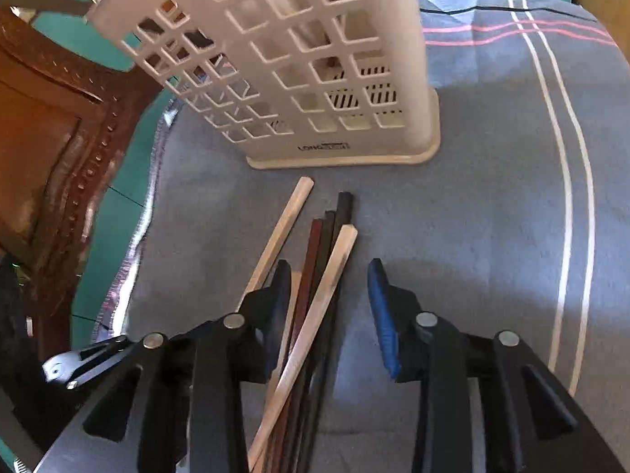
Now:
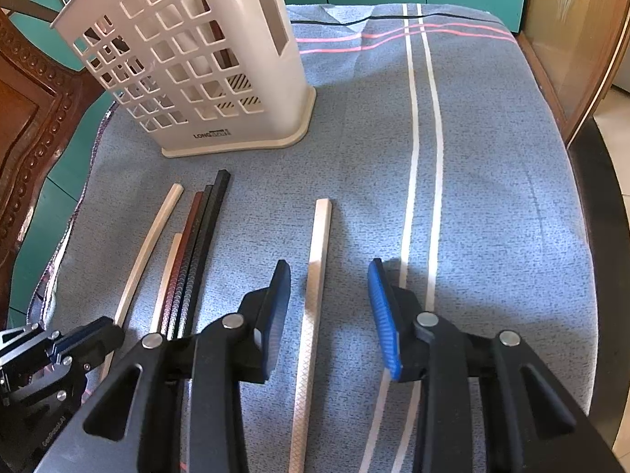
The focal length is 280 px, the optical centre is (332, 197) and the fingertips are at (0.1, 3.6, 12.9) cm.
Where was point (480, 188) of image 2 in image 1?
[623, 226]
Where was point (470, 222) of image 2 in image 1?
[615, 262]
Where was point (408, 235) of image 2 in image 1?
[565, 273]
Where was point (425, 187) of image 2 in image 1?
[580, 221]
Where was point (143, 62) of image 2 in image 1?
[236, 62]
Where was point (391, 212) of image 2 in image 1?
[548, 246]
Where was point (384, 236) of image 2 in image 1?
[542, 273]
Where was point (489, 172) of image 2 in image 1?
[629, 207]
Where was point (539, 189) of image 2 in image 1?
out of view
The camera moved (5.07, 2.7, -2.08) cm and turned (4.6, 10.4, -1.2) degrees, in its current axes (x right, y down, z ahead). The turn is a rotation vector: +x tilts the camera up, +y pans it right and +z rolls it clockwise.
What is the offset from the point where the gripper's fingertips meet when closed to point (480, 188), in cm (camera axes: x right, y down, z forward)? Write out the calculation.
In image 1: (623, 226)
Lens distortion: too large to triangulate
Depth by eye ≈ 12.0 cm
Right of the camera ≈ 7.1 cm
Down from the camera ≈ -0.4 cm
From the fingertips = (right, down, depth) - fingertips = (7.1, -0.4, 12.0) - (0.1, 3.6, 12.9) = (7.0, -4.0, -0.9) cm
If I closed now, would that point be between the fingertips? no
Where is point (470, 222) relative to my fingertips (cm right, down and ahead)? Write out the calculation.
In image 1: (615, 262)
Lens distortion: too large to triangulate
Depth by eye ≈ 11.5 cm
Right of the camera ≈ 6.3 cm
Down from the camera ≈ 1.2 cm
From the fingertips = (right, down, depth) - fingertips = (6.3, 1.2, 11.5) - (0.1, 3.6, 12.9) = (6.2, -2.4, -1.4) cm
If I closed now, would that point be between the fingertips? no
